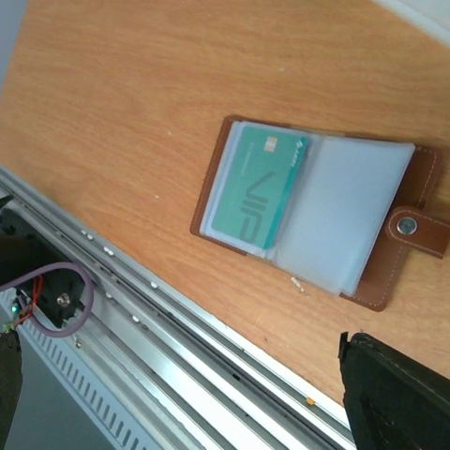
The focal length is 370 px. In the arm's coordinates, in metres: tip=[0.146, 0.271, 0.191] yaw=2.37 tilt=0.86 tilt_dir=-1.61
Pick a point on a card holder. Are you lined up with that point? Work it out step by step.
Card holder: pixel (430, 236)
Spot straight below the gripper: (352, 308)
Error right in the image ≈ 0.048 m
Error up in the image ≈ 0.042 m
Image right, in the arm's axes = (cos(yaw), sin(yaw)) = (cos(2.37), sin(2.37)) = (-0.717, 0.697)
Image up, in the arm's axes = (-sin(yaw), cos(yaw)) = (-0.697, -0.717)
Move = error right × image right + error up × image up = 0.048 × (-0.717, 0.697) + 0.042 × (-0.697, -0.717) = (-0.064, 0.003) m
Goal = tip + move = (0.146, 0.271) + (-0.064, 0.003) = (0.082, 0.274) m
Distance to move = √((-0.064)² + 0.003²) = 0.064 m
Lined up (within 0.02 m)? 0.064 ≥ 0.02, so no
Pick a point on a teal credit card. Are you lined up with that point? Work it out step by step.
Teal credit card: pixel (268, 154)
Spot straight below the gripper: (352, 308)
Error right in the image ≈ -0.049 m
Error up in the image ≈ 0.110 m
Image right, in the arm's axes = (cos(yaw), sin(yaw)) = (cos(2.37), sin(2.37)) = (-0.717, 0.697)
Image up, in the arm's axes = (-sin(yaw), cos(yaw)) = (-0.697, -0.717)
Move = error right × image right + error up × image up = -0.049 × (-0.717, 0.697) + 0.110 × (-0.697, -0.717) = (-0.042, -0.113) m
Goal = tip + move = (0.146, 0.271) + (-0.042, -0.113) = (0.104, 0.158) m
Distance to move = √((-0.042)² + (-0.113)²) = 0.121 m
Lined up (within 0.02 m)? 0.121 ≥ 0.02, so no
